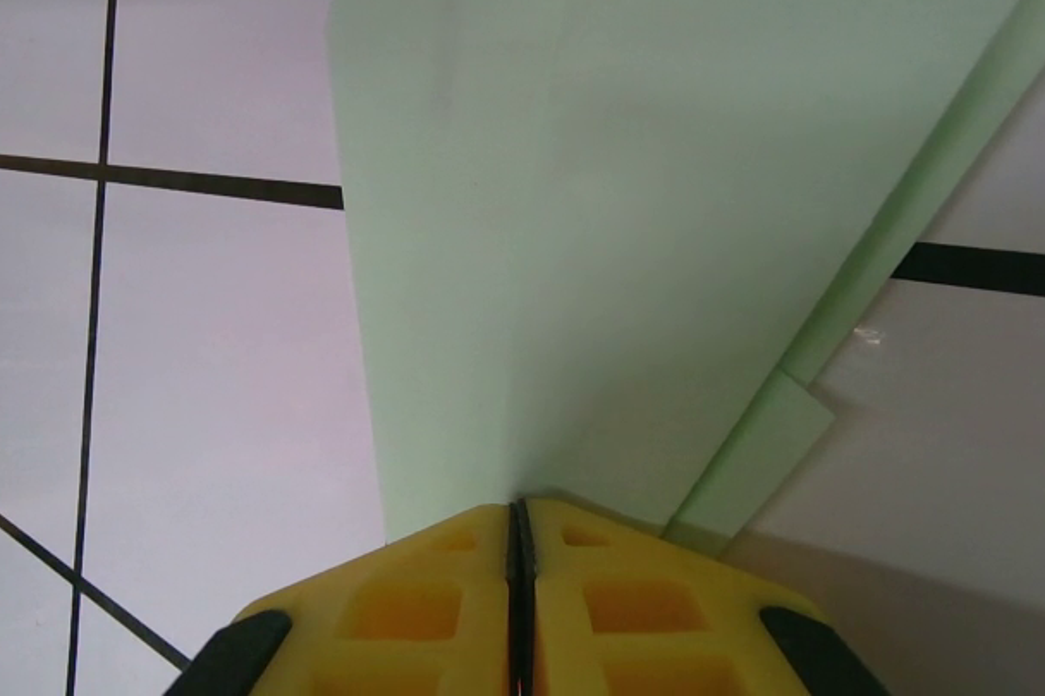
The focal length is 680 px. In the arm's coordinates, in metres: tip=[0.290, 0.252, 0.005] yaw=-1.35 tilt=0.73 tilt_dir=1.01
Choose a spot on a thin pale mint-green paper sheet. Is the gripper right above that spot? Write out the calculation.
Thin pale mint-green paper sheet: pixel (635, 98)
Spot straight below the gripper: (530, 537)
Error right in the image ≈ 0.018 m
Error up in the image ≈ 0.057 m
Image right, in the arm's axes = (cos(yaw), sin(yaw)) = (cos(-1.35), sin(-1.35)) = (0.219, -0.976)
Image up, in the arm's axes = (-sin(yaw), cos(yaw)) = (0.976, 0.219)
Move = error right * image right + error up * image up = 0.018 * (0.219, -0.976) + 0.057 * (0.976, 0.219) = (0.060, -0.005) m
Target = tip + move = (0.290, 0.252) + (0.060, -0.005) = (0.350, 0.247) m
Distance to move = sqrt(0.060^2 + (-0.005)^2) = 0.060 m
Lined up (within 0.02 m)? 0.060 >= 0.02, so no
